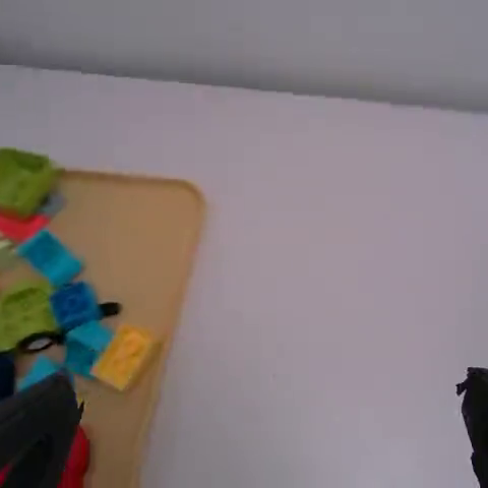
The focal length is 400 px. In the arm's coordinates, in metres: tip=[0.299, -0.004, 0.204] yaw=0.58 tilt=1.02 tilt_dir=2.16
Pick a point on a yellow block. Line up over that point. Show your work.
Yellow block: pixel (124, 359)
Going straight down, the gripper lands at: (280, 463)
Gap right in the image ≈ -0.124 m
Gap up in the image ≈ 0.074 m
Image right, in the arm's axes = (cos(yaw), sin(yaw)) = (cos(0.58), sin(0.58)) = (0.836, 0.548)
Image up, in the arm's axes = (-sin(yaw), cos(yaw)) = (-0.548, 0.836)
Move = gap right × image right + gap up × image up = -0.124 × (0.836, 0.548) + 0.074 × (-0.548, 0.836) = (-0.144, -0.006) m
Target = tip + move = (0.299, -0.004) + (-0.144, -0.006) = (0.155, -0.010) m
Length of the move = √((-0.144)² + (-0.006)²) = 0.144 m
Already lined up (within 0.02 m)? 0.144 ≥ 0.02, so no
